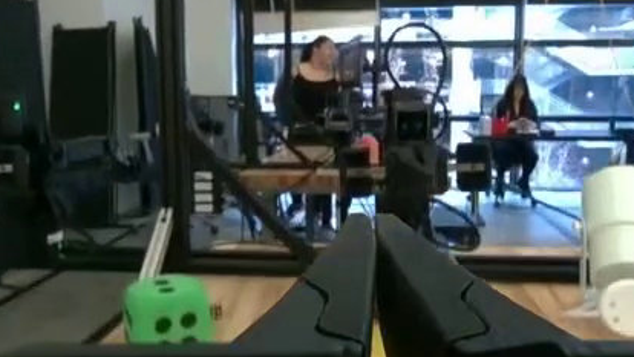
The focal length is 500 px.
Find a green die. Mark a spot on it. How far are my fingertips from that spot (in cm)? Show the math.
Where the fingertips would meet: at (380, 246), depth: about 10.9 cm
Green die: at (166, 299), depth: about 51.6 cm
Ahead = object depth - fingertip depth = 51.6 - 10.9 = 40.7 cm
Right of the fingertips: about -18.2 cm
Down from the fingertips: about 12.4 cm
Straight-line distance = sqrt(ahead^2 + right^2 + down^2) = sqrt(40.7^2 + (-18.2)^2 + 12.4^2) = 46.3 cm
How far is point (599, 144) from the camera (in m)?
4.452
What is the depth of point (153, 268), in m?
0.737
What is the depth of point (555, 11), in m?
4.511
